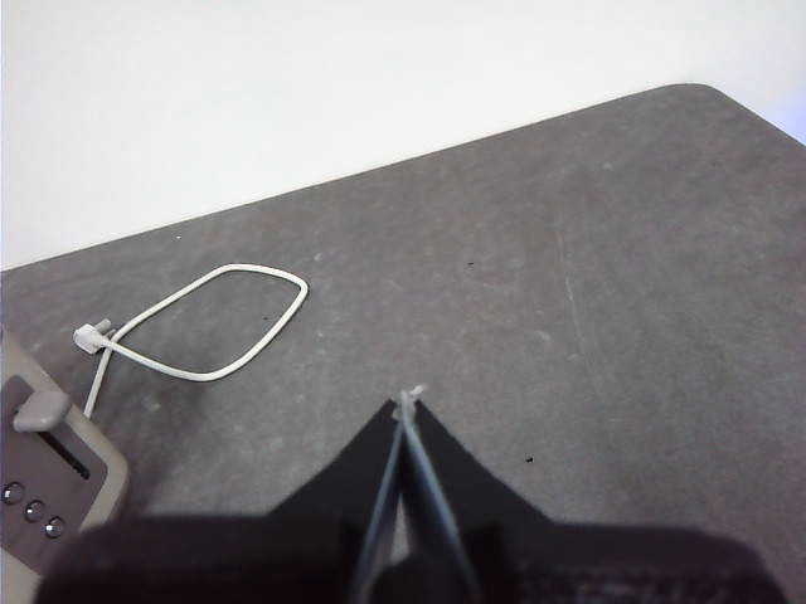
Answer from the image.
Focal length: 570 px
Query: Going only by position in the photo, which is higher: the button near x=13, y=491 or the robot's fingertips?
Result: The robot's fingertips.
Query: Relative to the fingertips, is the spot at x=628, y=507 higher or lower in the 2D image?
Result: Lower.
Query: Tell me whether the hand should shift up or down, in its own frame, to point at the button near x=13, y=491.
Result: Down.
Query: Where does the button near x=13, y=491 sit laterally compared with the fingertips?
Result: Left 24.5 cm.
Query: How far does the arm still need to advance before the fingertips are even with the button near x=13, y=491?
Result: 16.7 cm.
